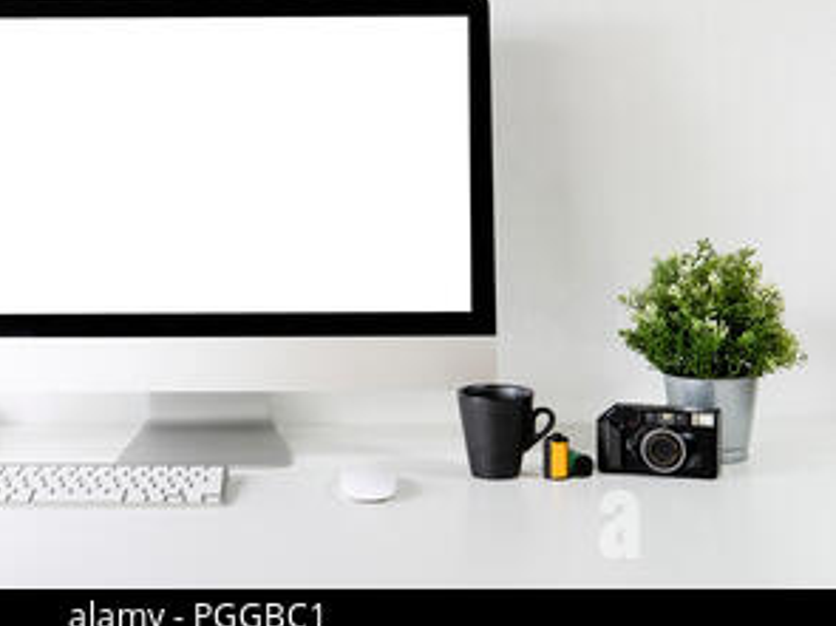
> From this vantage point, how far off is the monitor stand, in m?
About 1.79 meters
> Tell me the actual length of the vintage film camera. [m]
About 0.13 meters
